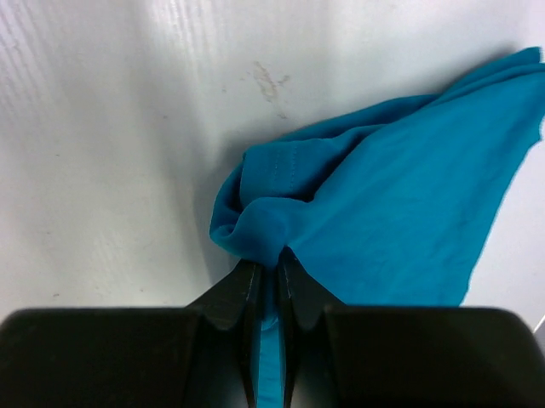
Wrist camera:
From the camera's viewpoint, the closer of point (x=196, y=189) and point (x=514, y=327) is point (x=514, y=327).
The range from the camera to point (x=171, y=61) is 12.5 cm.
Point (x=171, y=61) lies at a distance from point (x=196, y=189) of about 5.7 cm.
Of the two, point (x=51, y=134) and point (x=440, y=21), the farther is point (x=440, y=21).
From where the picture was taken, point (x=316, y=99) is about 15.7 cm away.
The scene depth at point (x=105, y=219) is 14.9 cm.
